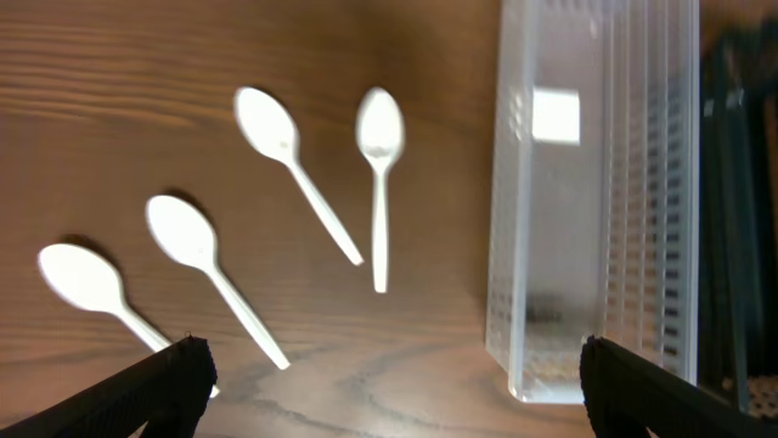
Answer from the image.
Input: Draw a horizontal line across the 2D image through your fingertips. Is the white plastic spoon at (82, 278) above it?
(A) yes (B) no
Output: A
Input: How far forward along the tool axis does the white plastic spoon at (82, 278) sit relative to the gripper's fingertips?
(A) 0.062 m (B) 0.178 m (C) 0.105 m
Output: B
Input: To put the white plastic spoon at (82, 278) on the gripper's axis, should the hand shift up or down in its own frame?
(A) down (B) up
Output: A
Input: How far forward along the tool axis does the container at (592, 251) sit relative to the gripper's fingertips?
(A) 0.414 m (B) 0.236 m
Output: B
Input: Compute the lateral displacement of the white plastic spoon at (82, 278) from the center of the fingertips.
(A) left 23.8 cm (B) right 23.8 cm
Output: A
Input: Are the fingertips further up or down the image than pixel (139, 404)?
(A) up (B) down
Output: A
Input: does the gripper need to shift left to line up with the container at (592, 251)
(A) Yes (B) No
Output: B
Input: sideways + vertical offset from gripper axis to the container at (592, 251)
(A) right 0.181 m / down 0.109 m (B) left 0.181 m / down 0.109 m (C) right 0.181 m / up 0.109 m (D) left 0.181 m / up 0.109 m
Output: A
